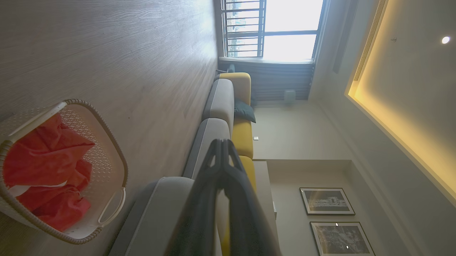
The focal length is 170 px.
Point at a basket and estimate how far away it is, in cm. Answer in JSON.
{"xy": [81, 117], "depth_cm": 41.4}
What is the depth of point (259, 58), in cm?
359.2
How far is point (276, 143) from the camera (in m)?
2.808
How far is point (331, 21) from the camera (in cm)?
301.8
